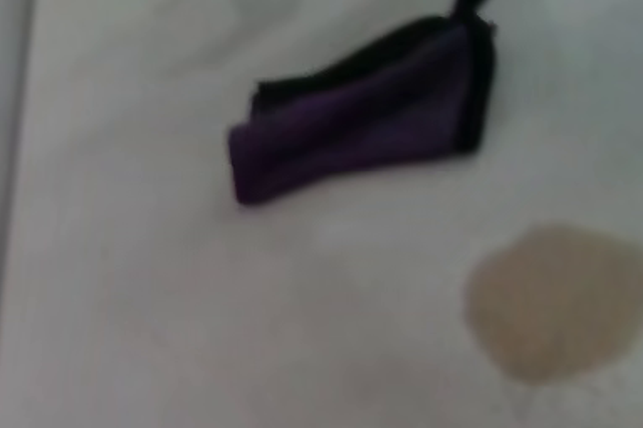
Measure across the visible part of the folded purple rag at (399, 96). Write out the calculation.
Real size: about 13.2 cm
Edge pixels: (235, 194), (494, 41)
Size in pixels = sqrt((494 - 235)^2 + (194 - 41)^2) = 301 px
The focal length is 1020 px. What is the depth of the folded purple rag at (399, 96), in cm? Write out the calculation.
Distance from the camera = focal length * real size / size in pixels = 1020 * 13.2 / 301 = 44.7 cm
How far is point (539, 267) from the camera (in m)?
0.391
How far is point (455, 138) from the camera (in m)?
0.425
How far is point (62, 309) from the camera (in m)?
0.544
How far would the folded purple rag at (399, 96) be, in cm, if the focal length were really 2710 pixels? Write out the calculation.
Distance from the camera = focal length * real size / size in pixels = 2710 * 13.2 / 301 = 118.8 cm
